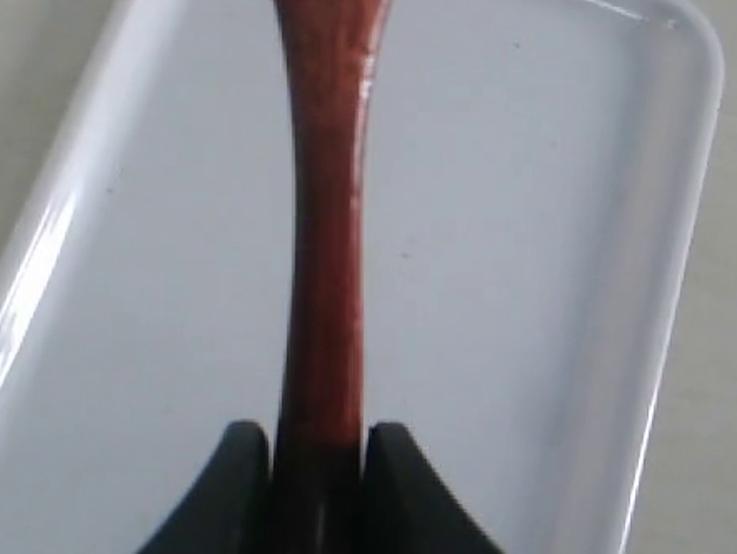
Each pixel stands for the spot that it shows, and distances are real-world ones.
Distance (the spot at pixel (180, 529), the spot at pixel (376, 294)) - 17.5 cm
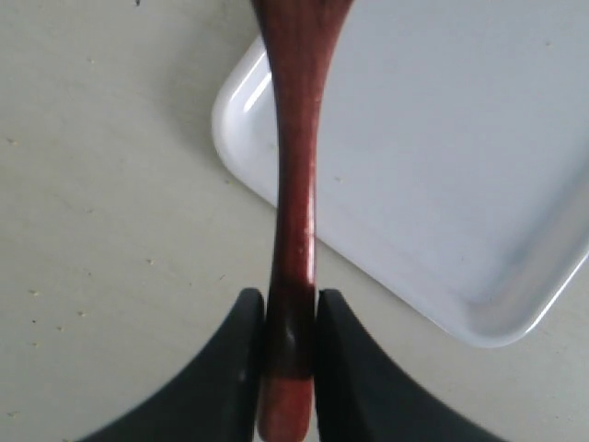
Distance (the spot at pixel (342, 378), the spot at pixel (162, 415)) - 3.0 cm
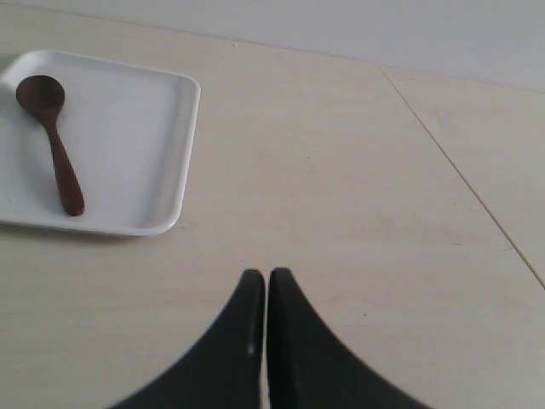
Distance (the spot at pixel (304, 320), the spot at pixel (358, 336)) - 23.6 cm
